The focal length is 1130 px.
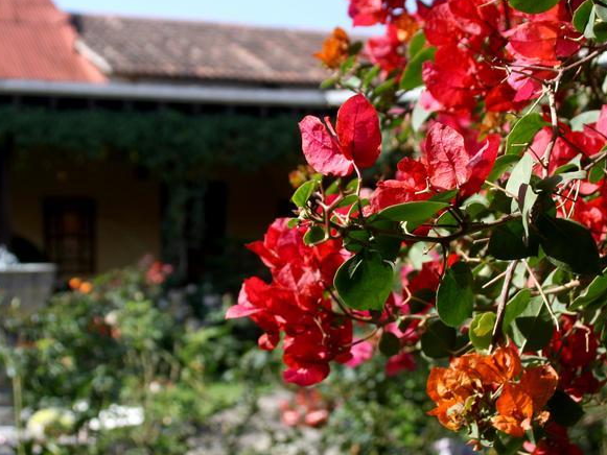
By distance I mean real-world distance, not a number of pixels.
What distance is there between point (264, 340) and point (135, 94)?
11.2m

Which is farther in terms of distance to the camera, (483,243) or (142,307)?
(142,307)

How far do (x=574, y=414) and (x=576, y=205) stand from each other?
0.23 m

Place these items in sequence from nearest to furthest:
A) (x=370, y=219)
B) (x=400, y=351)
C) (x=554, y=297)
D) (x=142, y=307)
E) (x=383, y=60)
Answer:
(x=370, y=219) < (x=554, y=297) < (x=400, y=351) < (x=383, y=60) < (x=142, y=307)

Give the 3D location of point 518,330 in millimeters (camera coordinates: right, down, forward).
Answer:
(210, 100, 1111)

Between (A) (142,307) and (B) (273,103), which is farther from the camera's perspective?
(B) (273,103)

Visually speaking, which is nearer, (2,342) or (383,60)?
(383,60)

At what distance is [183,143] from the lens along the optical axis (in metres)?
12.2

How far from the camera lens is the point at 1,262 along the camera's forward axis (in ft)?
23.9

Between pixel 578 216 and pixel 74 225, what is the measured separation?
12815mm

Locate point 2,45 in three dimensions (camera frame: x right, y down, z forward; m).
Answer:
(-3.74, -2.26, 13.82)

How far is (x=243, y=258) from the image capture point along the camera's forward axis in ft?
42.7

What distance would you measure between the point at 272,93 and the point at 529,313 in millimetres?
11501

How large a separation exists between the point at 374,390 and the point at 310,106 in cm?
832

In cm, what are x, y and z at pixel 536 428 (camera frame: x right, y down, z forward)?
(23, 20, 114)

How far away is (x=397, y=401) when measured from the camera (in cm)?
457

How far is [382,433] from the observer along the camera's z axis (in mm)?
4518

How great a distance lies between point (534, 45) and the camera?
1.15 meters

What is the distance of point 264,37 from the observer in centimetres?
1607

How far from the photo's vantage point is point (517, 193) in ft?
3.13

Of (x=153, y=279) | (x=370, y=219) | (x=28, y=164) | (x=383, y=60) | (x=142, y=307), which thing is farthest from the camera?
(x=28, y=164)

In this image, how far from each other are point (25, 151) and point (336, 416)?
806 cm

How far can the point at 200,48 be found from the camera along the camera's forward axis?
14909 mm
